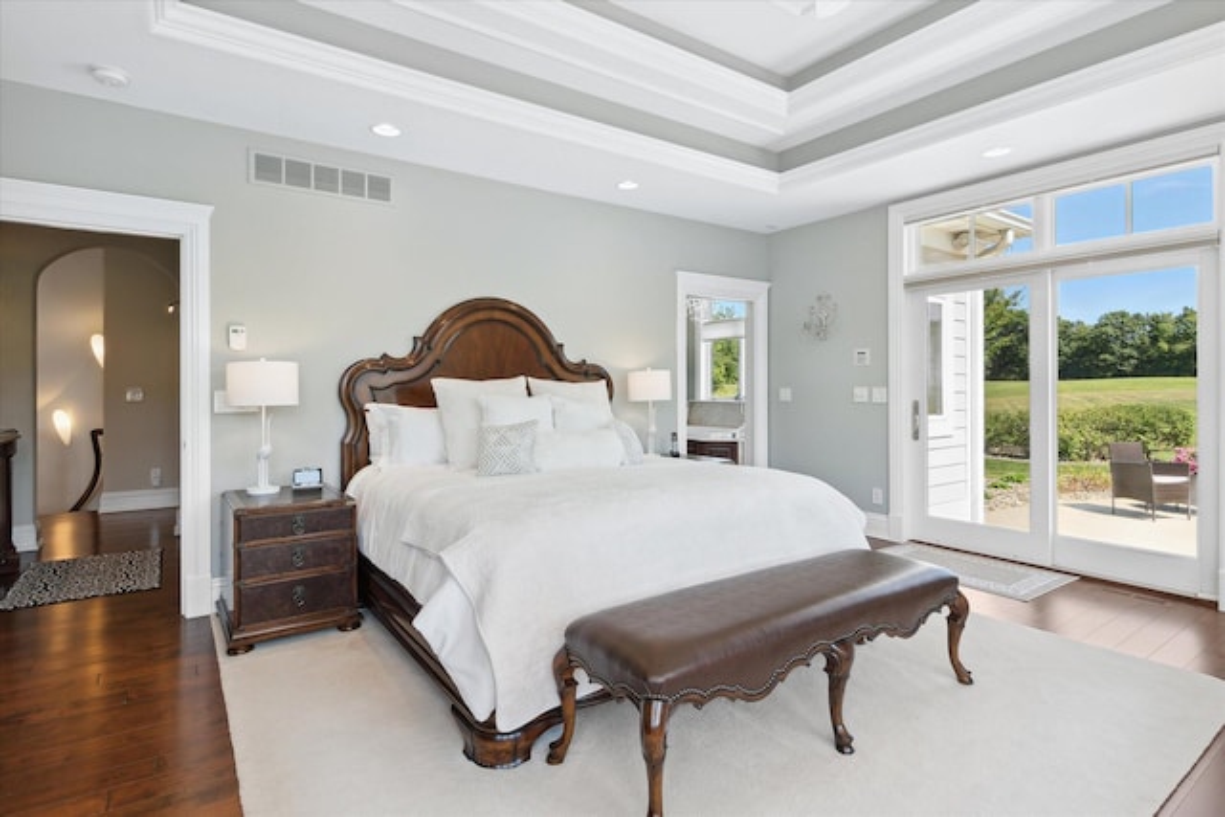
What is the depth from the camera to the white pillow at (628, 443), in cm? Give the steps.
Edge pixels: (620, 420), (636, 463)
Actual size across the line of sight: about 28.9 cm
Apparent size = sqrt((636 - 620)^2 + (463 - 420)^2) = 46 px
Focal length: about 660 px
Depth = focal length * actual size / apparent size = 660 * 28.9 / 46 = 414.7 cm
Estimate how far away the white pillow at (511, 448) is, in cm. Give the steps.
Edge pixels: (478, 448), (535, 448)
Actual size across the line of sight: about 29.6 cm
Apparent size = 535 - 478 = 57 px
Depth = focal length * actual size / apparent size = 660 * 29.6 / 57 = 342.7 cm
